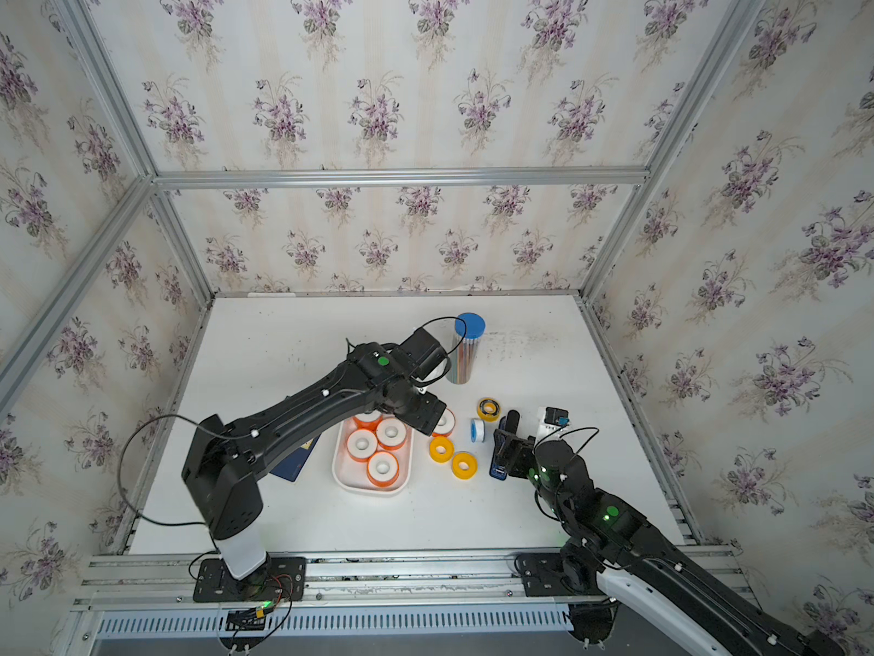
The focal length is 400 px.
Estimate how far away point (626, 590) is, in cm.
59.8
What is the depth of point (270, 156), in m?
0.949
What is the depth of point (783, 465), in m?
0.702
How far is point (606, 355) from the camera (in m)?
1.137
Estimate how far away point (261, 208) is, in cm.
105.6
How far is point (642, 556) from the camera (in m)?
0.537
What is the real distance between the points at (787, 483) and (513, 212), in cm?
78.7
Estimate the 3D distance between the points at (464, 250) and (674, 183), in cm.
51.4
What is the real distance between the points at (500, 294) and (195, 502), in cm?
103.4
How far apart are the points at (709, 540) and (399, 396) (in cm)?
77.7
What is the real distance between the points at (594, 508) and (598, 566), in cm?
11.2
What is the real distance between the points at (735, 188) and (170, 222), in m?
1.273
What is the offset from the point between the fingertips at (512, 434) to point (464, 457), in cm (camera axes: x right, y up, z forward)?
-8.5, -6.9, 6.7
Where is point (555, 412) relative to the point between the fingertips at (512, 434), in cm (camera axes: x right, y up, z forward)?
4.1, 6.9, -11.7
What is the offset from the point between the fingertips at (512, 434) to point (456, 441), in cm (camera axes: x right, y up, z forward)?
-9.6, -4.2, 10.0
